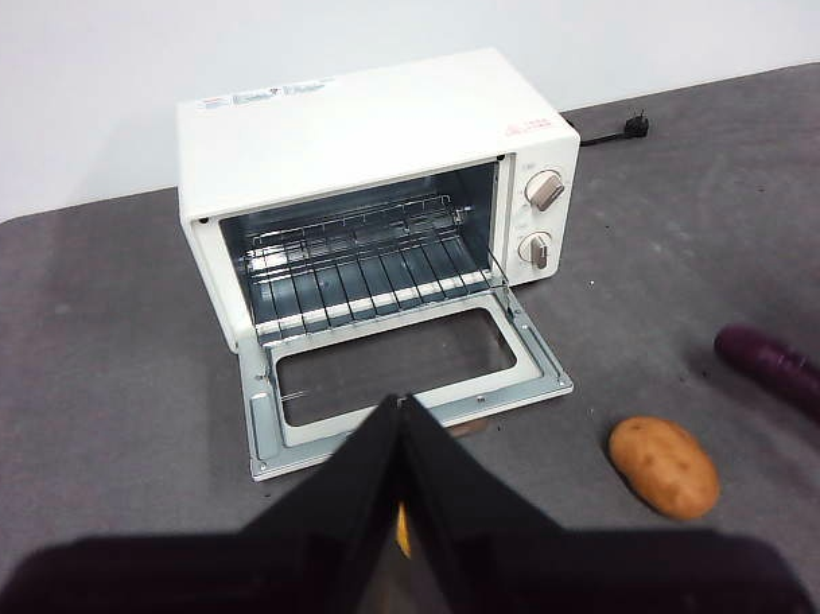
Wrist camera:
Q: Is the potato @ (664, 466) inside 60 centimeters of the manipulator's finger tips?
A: Yes.
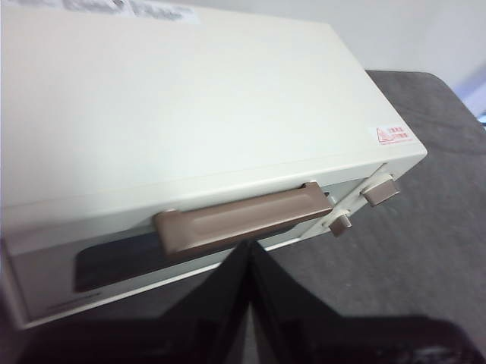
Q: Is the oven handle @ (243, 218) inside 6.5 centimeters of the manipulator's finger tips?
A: No.
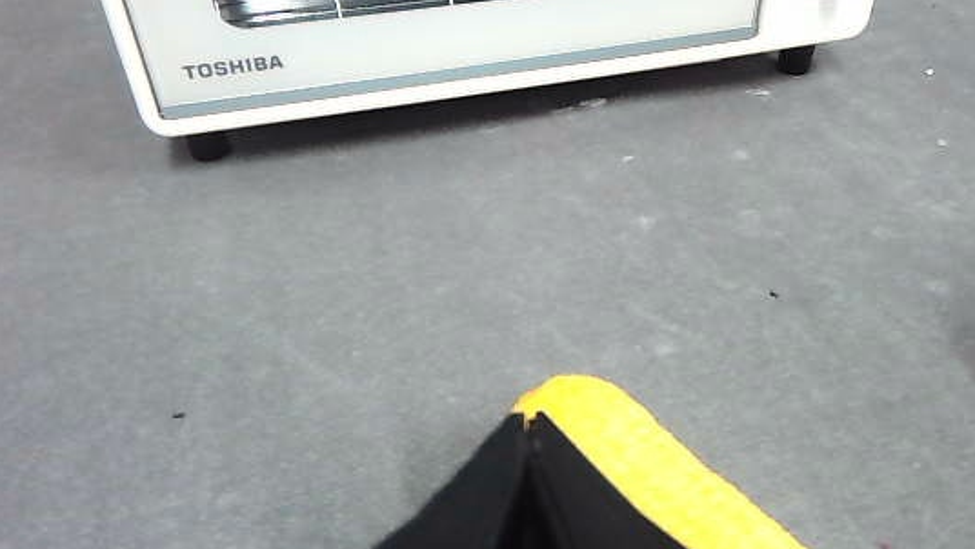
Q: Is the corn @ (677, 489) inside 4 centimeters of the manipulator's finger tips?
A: No.
